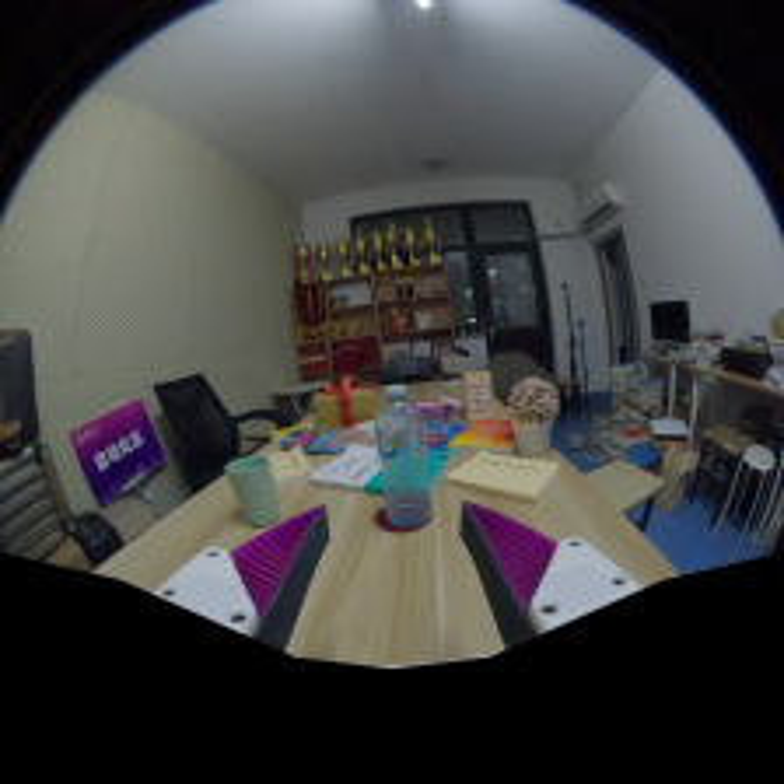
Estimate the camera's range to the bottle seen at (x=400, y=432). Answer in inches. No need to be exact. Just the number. 16
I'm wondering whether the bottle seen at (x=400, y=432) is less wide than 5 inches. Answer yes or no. Yes.
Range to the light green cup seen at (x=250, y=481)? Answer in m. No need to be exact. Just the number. 0.44
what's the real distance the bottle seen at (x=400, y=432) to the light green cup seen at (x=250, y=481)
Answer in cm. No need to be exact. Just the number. 26
